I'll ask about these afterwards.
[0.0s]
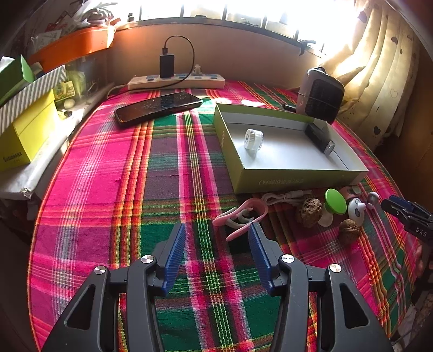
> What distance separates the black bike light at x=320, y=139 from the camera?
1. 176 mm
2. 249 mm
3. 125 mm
2.
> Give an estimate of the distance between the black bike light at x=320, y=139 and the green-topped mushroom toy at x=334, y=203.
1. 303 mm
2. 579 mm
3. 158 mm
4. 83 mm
3.
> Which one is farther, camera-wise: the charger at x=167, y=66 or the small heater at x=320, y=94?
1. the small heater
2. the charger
2.
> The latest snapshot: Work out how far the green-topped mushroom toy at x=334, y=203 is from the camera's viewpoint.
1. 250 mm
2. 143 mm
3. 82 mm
2.
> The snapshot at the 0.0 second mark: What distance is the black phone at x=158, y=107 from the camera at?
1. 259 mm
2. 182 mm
1.
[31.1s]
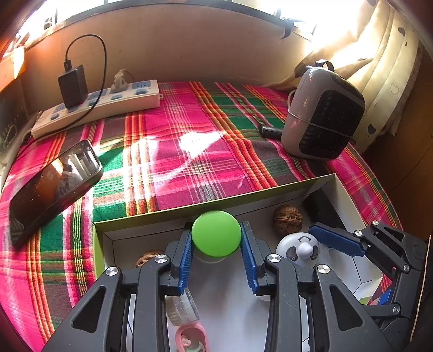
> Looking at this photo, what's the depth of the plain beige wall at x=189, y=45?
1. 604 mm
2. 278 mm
2.
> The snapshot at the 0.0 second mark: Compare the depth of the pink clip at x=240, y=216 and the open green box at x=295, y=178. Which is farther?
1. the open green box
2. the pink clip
1.
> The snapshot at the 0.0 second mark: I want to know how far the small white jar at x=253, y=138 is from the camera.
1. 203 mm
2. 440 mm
1.
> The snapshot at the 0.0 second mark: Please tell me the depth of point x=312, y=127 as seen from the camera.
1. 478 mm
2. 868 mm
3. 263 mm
3.
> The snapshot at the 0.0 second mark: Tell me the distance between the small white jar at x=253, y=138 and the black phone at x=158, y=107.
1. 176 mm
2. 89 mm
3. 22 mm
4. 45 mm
1.
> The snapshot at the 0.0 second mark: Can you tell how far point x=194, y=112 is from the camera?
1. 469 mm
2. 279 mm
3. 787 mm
2.
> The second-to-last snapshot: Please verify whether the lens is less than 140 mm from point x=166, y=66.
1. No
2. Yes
1.
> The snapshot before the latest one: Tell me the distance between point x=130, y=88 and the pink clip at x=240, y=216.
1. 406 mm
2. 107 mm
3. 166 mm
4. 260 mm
1.
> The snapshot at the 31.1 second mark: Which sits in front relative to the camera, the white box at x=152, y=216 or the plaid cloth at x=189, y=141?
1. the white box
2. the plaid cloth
1.
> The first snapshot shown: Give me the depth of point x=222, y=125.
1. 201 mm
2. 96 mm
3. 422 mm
1.
